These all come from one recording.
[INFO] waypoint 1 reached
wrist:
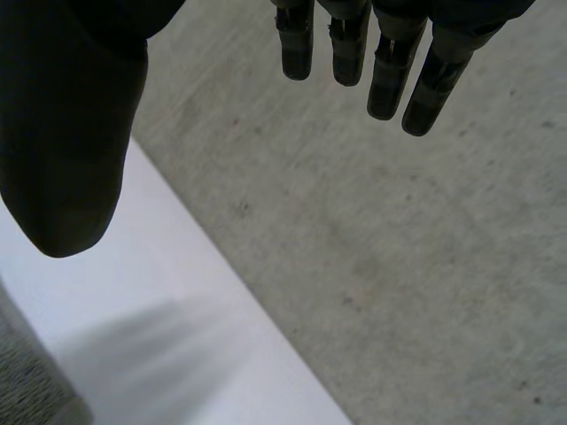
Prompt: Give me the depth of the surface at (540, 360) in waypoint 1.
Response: 16.7 inches

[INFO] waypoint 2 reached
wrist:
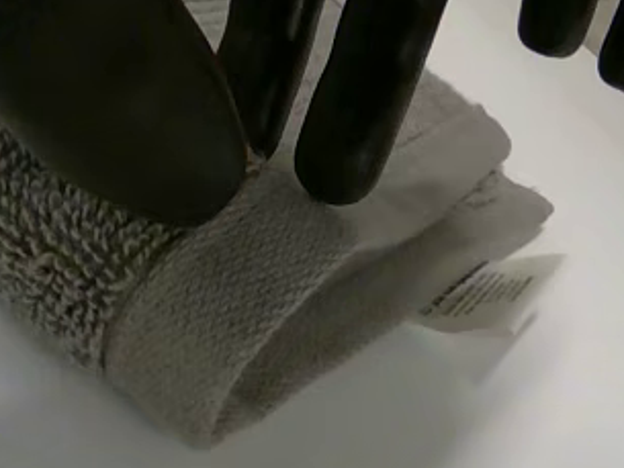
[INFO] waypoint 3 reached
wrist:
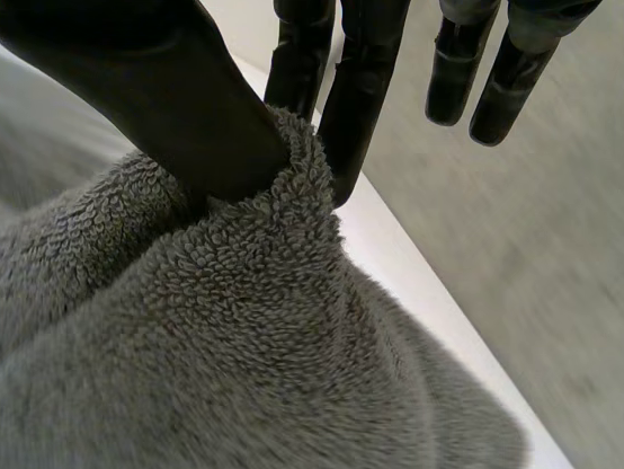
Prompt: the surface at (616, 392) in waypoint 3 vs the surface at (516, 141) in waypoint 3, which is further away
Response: The surface at (516, 141) in waypoint 3

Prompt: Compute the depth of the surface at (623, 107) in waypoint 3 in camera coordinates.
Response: 22.6 inches

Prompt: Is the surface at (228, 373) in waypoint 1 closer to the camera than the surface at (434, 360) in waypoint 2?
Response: No

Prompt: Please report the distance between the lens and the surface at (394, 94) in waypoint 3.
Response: 33.3 inches

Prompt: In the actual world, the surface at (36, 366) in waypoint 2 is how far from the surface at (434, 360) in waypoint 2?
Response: 5.6 inches

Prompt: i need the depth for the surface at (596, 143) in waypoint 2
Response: 18.0 inches

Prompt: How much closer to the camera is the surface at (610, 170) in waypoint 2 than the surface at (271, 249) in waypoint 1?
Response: 3.1 inches

